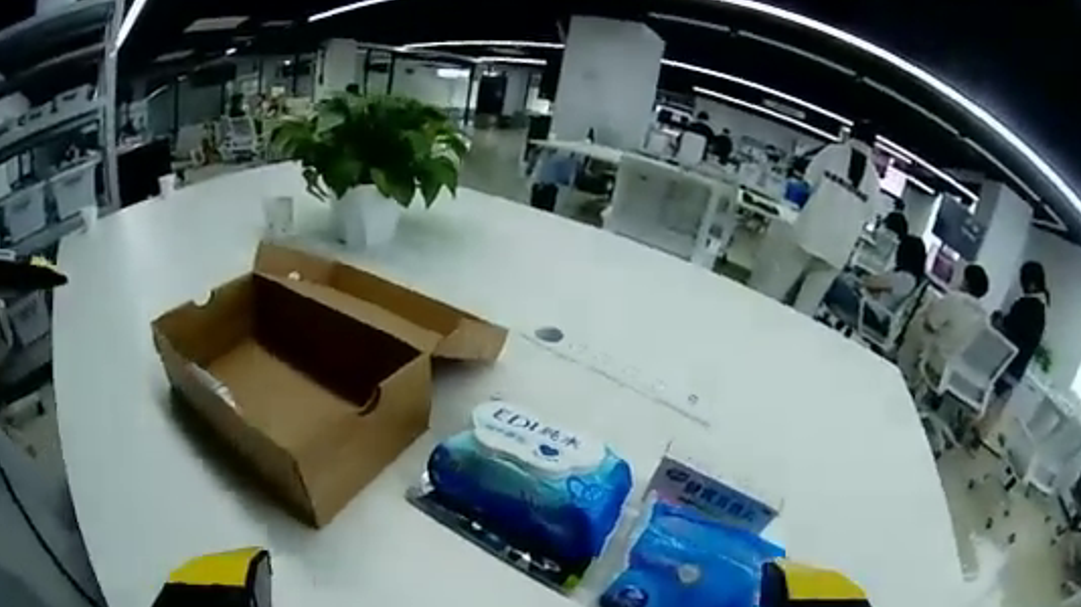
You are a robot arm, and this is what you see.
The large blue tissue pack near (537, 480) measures 9.7 centimetres across.
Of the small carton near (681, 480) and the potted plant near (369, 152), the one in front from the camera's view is the small carton.
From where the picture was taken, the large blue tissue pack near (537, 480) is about 29.4 centimetres away.
